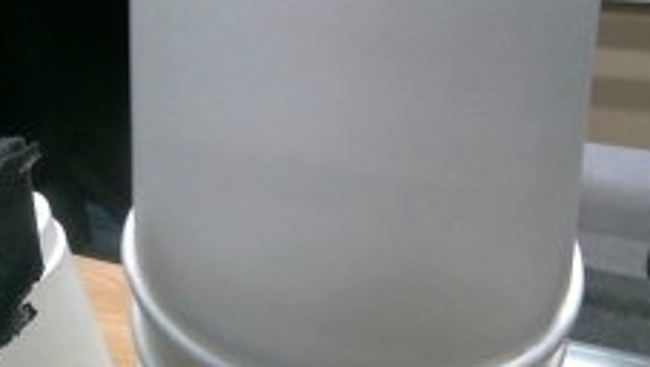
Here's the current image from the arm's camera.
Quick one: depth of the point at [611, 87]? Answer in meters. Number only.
1.448
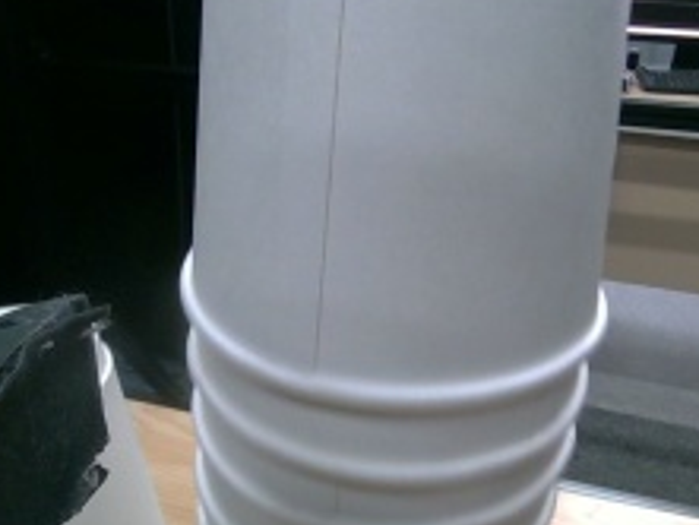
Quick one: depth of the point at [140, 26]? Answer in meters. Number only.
1.334
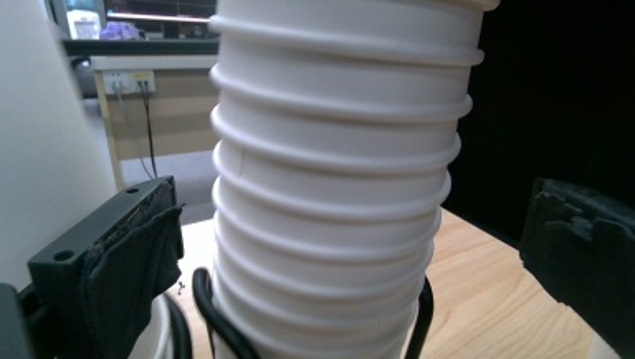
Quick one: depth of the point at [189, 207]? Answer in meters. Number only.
1.785
